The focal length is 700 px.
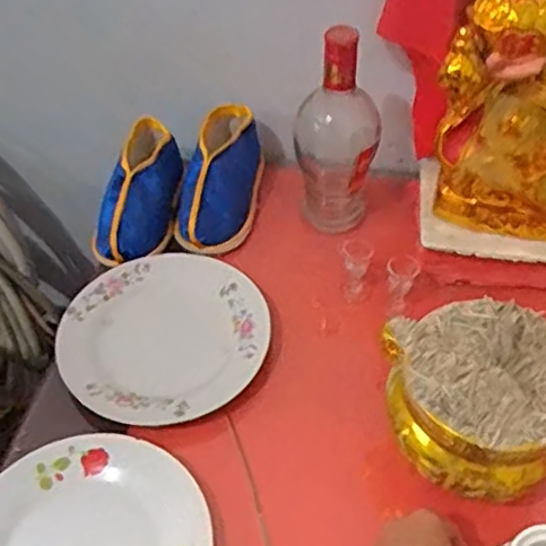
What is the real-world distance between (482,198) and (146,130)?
365 millimetres

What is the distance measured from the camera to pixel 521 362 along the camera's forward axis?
1.629 ft

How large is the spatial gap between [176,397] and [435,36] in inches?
16.37

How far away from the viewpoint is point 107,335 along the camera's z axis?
681mm

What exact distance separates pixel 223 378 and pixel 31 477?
0.603ft

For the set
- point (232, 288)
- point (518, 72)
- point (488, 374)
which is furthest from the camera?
point (232, 288)

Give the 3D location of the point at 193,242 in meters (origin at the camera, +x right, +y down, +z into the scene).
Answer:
(-0.083, -0.032, 0.738)

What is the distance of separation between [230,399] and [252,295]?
4.61 inches

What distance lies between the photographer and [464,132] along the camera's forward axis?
635 millimetres

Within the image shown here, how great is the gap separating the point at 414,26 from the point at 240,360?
1.186 feet

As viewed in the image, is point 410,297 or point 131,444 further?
point 410,297

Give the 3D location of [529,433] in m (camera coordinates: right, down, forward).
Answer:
(0.175, 0.110, 0.475)

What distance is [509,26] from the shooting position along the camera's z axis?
551 mm

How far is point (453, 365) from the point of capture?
1.681 ft

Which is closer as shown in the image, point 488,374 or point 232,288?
point 488,374

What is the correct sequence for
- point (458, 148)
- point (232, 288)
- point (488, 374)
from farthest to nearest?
point (232, 288) → point (458, 148) → point (488, 374)

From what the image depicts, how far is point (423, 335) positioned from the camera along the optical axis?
0.530 metres

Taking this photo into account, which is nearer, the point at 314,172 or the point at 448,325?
the point at 448,325

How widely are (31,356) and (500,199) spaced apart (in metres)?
0.677

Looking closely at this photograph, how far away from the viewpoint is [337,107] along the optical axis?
69.0 centimetres

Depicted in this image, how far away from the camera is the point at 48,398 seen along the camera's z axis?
64.0 centimetres

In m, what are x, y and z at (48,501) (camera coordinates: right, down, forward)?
(-0.186, 0.188, 0.573)

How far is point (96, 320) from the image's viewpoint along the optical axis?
69.0cm
